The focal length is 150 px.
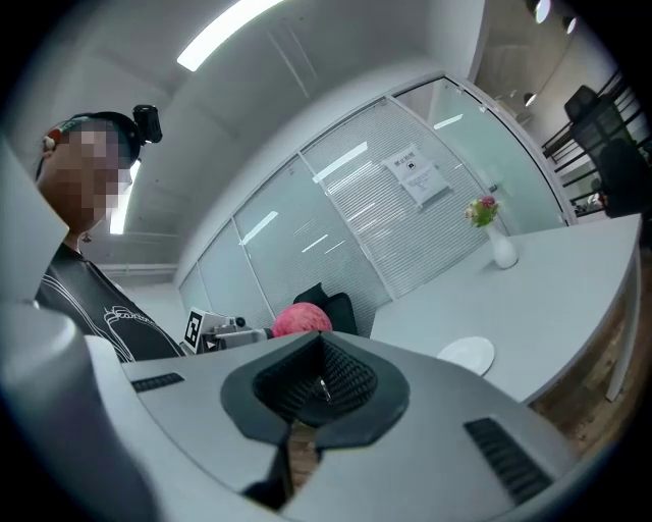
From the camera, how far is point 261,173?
1.602m

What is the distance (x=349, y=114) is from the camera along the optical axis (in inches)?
47.86

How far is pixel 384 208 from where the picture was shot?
1.149 m

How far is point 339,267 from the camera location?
1277 millimetres

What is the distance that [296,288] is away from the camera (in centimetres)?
141.8

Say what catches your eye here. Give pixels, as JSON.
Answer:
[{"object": "plate", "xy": [468, 356]}, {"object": "apple", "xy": [301, 319]}]

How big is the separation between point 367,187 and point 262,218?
1.109m

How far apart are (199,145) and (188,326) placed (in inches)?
112.91

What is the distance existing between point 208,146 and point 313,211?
2.179m

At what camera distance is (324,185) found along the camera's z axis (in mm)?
1326

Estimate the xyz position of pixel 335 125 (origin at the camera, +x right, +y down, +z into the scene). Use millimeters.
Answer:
(104, -1337, 1282)

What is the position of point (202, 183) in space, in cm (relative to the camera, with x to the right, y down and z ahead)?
(-212.2, -128.5, 208.0)

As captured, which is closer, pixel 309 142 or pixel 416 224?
pixel 416 224

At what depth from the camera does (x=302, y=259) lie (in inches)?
55.10

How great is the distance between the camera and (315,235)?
1353mm

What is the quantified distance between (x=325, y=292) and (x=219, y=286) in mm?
1535

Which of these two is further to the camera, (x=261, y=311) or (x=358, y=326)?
(x=261, y=311)
